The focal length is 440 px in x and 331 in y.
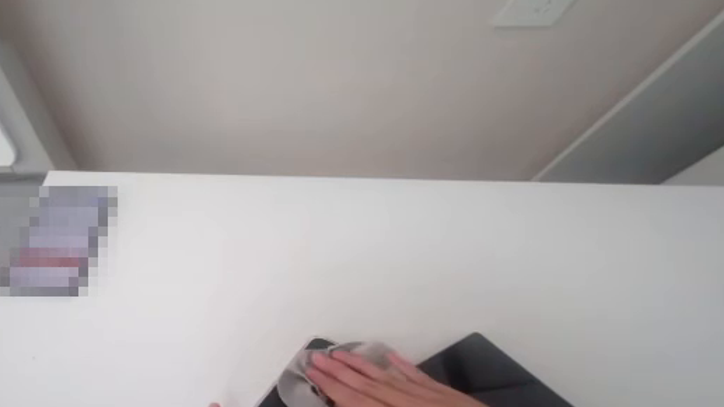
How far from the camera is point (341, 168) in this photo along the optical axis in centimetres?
98.3

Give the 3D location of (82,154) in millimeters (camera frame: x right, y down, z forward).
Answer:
(-515, -138, 758)

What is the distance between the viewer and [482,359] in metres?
0.386

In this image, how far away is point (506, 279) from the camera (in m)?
0.476

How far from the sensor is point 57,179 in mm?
438

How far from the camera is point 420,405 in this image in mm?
293

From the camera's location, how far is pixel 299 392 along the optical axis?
309mm

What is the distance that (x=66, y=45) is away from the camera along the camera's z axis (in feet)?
2.067

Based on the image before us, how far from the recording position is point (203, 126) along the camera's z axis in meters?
0.801

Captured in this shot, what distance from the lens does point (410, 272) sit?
18.10 inches
